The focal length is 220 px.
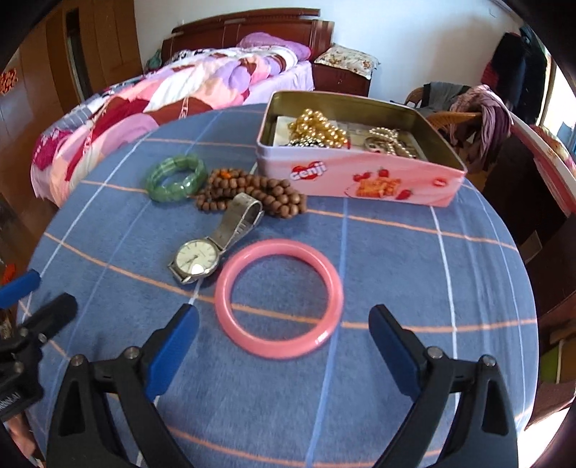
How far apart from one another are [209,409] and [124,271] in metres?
0.12

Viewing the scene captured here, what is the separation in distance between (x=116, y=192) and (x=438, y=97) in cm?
154.4

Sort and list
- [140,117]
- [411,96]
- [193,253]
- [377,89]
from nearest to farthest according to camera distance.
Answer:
[193,253] → [140,117] → [411,96] → [377,89]

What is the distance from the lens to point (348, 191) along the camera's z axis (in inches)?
7.10

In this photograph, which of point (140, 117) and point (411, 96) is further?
point (411, 96)

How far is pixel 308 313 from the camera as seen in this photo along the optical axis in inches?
5.07

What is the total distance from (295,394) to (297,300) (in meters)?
0.06

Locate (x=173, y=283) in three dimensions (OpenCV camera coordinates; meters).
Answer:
(-0.074, 0.026, 0.138)

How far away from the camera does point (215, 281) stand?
0.14 meters

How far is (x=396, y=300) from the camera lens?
5.19 inches

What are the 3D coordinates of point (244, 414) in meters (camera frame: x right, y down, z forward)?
(-0.020, 0.090, 0.092)

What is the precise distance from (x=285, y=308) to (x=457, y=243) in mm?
165

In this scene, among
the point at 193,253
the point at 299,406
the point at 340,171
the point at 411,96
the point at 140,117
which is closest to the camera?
the point at 299,406

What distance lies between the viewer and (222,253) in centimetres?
14.7

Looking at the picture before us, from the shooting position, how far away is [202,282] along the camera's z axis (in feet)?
0.46

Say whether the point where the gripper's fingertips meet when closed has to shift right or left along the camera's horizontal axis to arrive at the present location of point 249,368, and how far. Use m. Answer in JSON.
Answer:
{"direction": "left", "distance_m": 0.019}

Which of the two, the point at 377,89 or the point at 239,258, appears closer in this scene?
the point at 239,258

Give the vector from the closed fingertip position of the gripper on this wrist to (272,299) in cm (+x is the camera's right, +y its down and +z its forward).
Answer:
(-0.7, -0.3, 0.5)

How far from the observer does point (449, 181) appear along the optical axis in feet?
0.50

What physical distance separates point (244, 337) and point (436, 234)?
0.581ft

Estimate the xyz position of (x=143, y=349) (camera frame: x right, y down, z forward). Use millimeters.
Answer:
(-55, 41, 68)

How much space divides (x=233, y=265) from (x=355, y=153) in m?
0.12

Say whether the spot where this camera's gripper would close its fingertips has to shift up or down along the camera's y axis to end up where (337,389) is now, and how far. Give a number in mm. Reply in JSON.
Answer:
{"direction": "down", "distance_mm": 43}

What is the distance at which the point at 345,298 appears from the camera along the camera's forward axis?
134mm

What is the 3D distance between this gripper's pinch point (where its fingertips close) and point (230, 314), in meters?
0.03

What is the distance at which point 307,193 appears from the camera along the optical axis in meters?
0.18

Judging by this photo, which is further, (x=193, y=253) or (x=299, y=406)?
(x=193, y=253)
